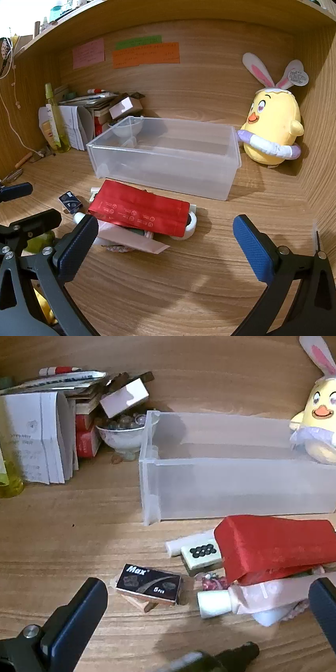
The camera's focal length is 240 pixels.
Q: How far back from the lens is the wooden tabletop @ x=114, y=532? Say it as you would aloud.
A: Twenty-six centimetres
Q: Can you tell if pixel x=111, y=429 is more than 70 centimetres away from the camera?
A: No
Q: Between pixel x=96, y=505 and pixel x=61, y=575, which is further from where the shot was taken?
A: Pixel x=96, y=505
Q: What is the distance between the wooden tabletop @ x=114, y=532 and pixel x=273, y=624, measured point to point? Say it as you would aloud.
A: Eighteen centimetres
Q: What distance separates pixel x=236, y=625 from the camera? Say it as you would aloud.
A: Seventeen centimetres
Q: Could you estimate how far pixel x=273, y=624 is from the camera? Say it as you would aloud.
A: Sixteen centimetres
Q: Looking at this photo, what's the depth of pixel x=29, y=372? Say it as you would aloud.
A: Thirty-six centimetres
